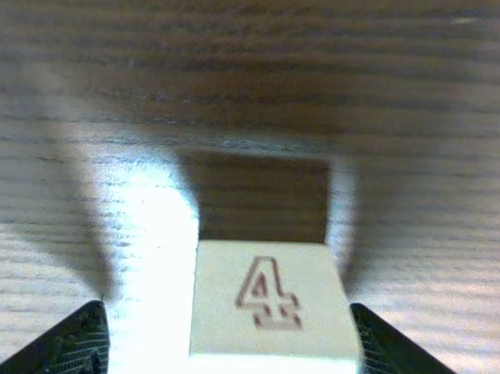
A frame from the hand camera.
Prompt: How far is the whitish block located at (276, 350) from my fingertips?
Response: ~3.2 centimeters

